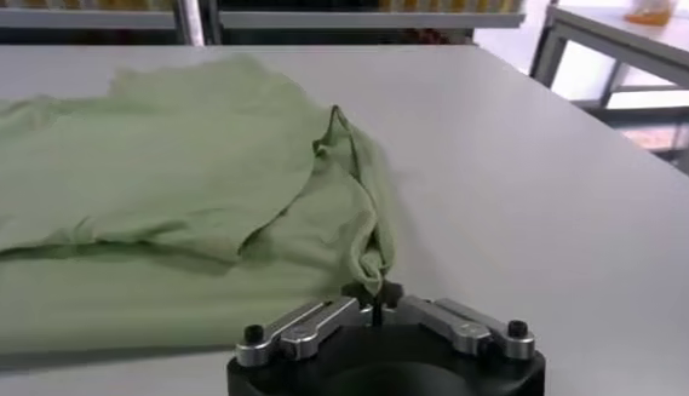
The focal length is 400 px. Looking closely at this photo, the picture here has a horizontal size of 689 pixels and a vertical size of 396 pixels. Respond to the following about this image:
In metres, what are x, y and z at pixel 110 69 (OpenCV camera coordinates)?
(-0.280, -0.154, 0.495)

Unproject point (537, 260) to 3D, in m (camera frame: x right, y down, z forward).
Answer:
(0.138, 0.045, 0.280)

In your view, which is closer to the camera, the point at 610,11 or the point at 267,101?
the point at 267,101

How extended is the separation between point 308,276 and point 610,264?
0.22 metres

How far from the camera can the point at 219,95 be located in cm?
44.1

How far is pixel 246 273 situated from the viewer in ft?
0.78

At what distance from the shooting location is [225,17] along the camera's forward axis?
1025 millimetres

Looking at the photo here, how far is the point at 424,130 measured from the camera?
0.43 meters

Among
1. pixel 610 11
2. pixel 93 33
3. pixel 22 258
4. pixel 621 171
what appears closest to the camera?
pixel 22 258

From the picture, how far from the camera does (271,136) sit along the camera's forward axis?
36.2cm

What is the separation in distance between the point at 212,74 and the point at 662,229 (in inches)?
18.63

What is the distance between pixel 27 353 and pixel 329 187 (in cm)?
19.5

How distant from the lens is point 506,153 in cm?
40.1

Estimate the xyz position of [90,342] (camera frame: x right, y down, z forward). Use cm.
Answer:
(-12.4, 7.0, 19.9)

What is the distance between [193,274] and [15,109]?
11.46 inches

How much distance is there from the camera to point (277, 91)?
0.45 m

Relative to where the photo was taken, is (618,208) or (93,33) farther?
(93,33)

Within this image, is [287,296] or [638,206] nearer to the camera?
[287,296]

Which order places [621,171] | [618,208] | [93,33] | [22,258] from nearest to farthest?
[22,258] → [618,208] → [621,171] → [93,33]

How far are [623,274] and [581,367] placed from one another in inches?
3.79

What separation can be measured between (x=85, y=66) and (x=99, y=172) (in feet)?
0.88

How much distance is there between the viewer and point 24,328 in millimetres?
203

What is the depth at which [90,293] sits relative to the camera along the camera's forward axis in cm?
22.2
